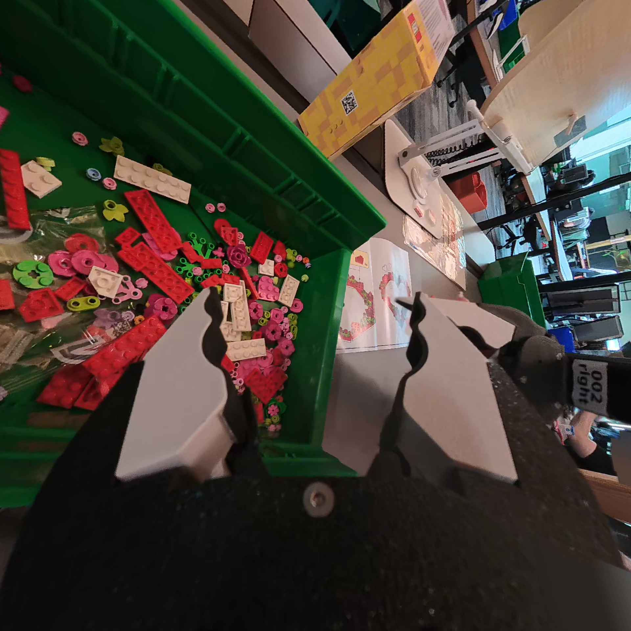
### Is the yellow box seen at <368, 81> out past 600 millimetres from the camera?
No

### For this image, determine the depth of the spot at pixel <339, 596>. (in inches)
About 1.5 inches from the camera.

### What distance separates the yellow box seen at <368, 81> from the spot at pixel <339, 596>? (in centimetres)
Roughly 35.5 centimetres in a straight line.

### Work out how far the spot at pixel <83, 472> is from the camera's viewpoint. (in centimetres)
5.7 centimetres or so.

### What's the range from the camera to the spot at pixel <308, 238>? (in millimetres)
Close to 271 millimetres.

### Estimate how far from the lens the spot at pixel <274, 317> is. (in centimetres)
26.2 centimetres, roughly.

